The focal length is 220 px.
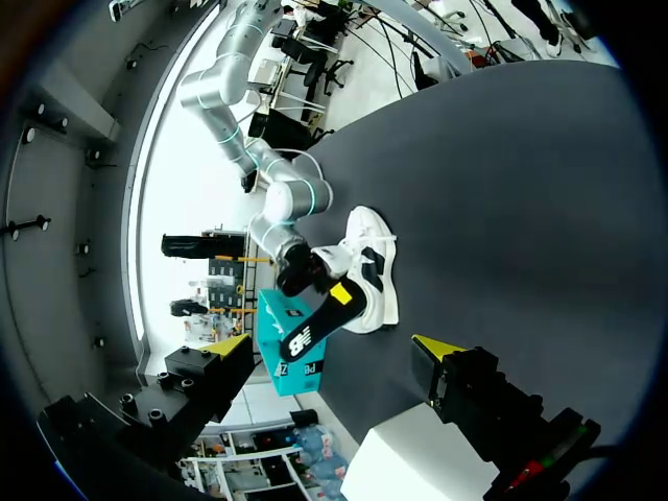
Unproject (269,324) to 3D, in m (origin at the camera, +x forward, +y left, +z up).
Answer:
(1.014, 0.303, -0.332)

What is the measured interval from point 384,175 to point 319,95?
3.464 m

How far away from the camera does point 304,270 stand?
474 mm

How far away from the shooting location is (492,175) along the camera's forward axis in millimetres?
271

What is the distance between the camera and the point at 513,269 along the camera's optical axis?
0.242 metres

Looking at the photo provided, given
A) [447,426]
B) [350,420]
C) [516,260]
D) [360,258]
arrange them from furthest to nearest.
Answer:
[350,420]
[360,258]
[447,426]
[516,260]

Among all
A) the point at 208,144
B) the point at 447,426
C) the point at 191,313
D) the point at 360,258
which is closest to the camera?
the point at 447,426

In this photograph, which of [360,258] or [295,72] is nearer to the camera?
[360,258]

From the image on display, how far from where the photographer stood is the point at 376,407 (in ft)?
1.512

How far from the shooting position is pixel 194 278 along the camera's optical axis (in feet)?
9.730

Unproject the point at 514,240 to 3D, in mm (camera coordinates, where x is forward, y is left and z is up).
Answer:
(243, -268, 23)

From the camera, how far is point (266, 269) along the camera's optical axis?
11.673 ft

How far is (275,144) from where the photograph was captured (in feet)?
6.939

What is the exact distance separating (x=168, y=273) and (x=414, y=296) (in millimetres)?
3597

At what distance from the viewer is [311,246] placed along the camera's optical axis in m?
0.851

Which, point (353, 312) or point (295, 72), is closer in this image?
point (353, 312)

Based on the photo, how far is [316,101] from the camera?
302.2 centimetres

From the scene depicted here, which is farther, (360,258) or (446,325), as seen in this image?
(360,258)

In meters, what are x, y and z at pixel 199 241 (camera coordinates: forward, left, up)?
(2.153, 1.477, 0.162)

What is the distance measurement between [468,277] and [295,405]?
11.463 ft

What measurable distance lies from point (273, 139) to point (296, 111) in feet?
5.158

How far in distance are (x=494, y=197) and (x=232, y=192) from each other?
3.381 metres

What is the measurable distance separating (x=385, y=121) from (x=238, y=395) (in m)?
3.741
